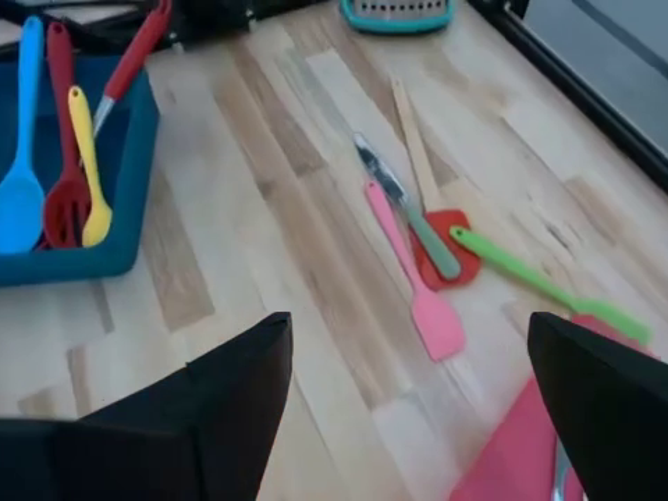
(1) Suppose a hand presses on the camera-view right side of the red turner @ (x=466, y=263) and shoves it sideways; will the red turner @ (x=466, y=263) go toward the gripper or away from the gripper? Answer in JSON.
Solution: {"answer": "toward the gripper"}
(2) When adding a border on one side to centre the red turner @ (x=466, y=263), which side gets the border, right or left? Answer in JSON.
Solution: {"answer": "right"}
